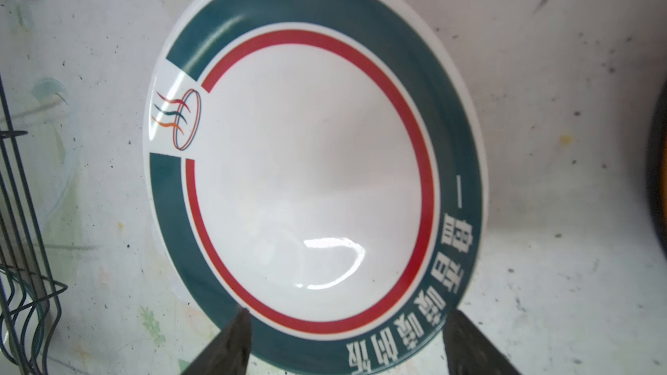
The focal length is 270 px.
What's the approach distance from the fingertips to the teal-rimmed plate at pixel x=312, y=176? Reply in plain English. Something like 54mm.
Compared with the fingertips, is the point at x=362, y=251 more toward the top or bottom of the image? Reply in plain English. The point at x=362, y=251 is closer to the top edge than the fingertips.
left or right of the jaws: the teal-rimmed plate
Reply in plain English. Pretty sure it's left.
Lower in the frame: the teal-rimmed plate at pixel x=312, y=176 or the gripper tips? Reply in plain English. The gripper tips are lower in the frame.
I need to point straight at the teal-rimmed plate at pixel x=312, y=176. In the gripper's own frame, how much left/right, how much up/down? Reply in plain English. The gripper should go 16mm left and 28mm up.
